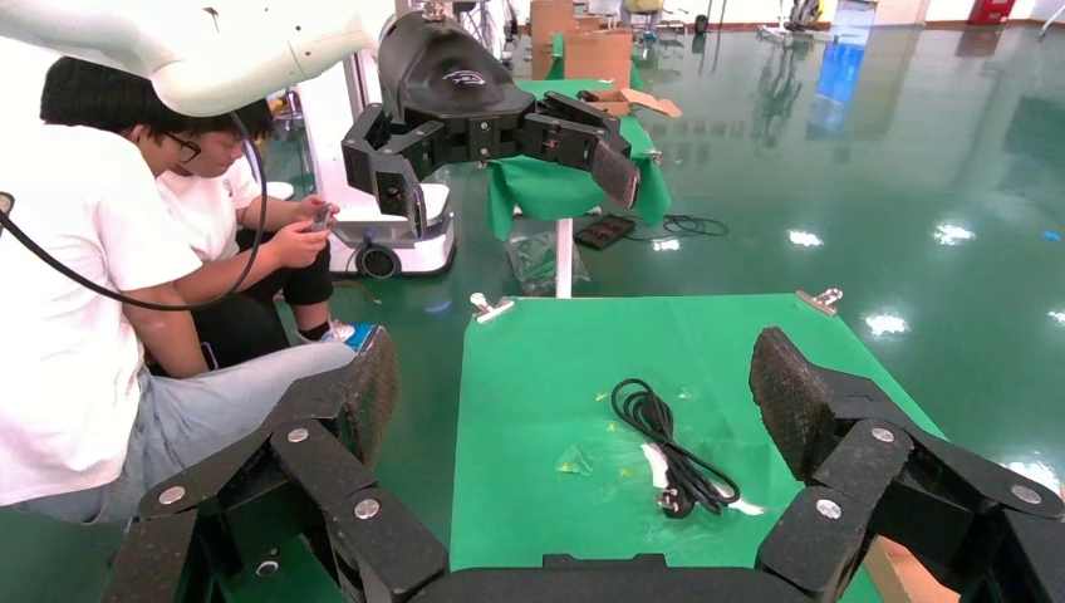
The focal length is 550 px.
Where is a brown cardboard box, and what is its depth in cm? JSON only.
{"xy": [597, 49], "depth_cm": 261.1}
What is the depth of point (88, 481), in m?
0.822
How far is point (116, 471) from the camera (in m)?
0.840
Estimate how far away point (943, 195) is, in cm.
303.1
